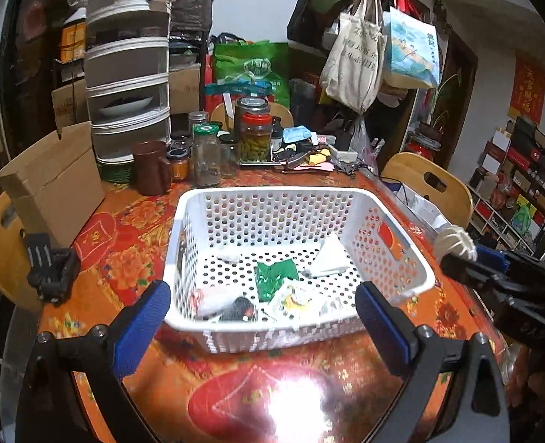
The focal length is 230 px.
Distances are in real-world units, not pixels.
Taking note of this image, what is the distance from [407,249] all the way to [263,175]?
0.434 m

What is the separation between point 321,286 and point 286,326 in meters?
0.181

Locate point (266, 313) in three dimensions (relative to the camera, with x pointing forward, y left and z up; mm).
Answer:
(296, 8, -126)

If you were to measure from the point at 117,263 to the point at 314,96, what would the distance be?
1.173 metres

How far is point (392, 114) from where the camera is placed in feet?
3.207

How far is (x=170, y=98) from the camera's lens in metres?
0.789

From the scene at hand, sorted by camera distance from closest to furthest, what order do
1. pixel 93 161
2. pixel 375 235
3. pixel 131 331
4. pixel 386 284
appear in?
pixel 131 331 < pixel 386 284 < pixel 375 235 < pixel 93 161

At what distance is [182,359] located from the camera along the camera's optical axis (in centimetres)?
23.9

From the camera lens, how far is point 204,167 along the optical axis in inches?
20.15

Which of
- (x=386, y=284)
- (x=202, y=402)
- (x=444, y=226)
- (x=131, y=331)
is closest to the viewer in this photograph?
(x=131, y=331)

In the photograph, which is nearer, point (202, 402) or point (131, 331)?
point (131, 331)

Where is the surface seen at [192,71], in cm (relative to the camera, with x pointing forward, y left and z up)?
(75.5, 32.3, 61.6)

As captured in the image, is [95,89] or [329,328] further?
[95,89]

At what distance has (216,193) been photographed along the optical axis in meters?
0.319

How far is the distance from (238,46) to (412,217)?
3.322 feet

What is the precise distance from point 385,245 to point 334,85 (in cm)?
72.2

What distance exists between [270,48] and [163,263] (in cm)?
101.6

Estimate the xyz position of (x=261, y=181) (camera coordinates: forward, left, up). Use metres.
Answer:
(0.593, 0.027, 0.105)

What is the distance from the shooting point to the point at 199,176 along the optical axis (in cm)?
52.2

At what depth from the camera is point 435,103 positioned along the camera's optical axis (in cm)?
162.6

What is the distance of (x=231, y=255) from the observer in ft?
1.216

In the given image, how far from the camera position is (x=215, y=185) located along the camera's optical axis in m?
0.553
